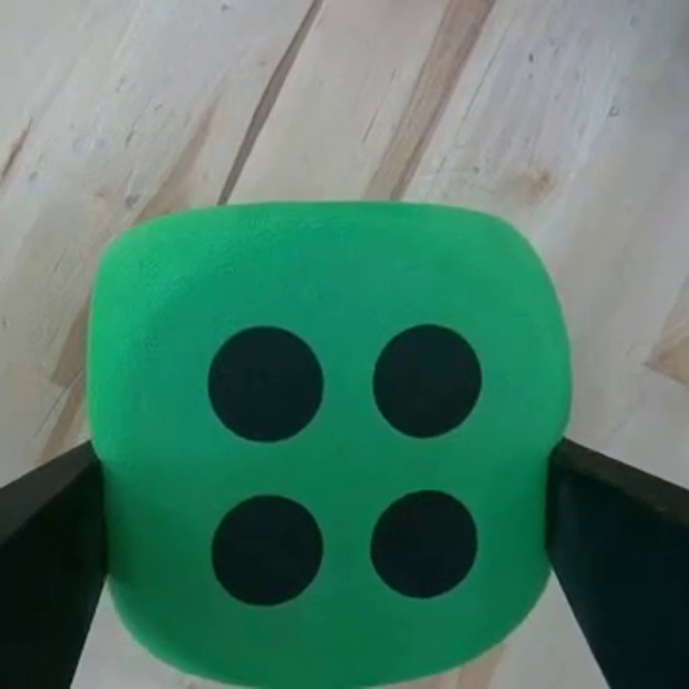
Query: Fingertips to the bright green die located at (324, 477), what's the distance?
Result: about 1.8 cm
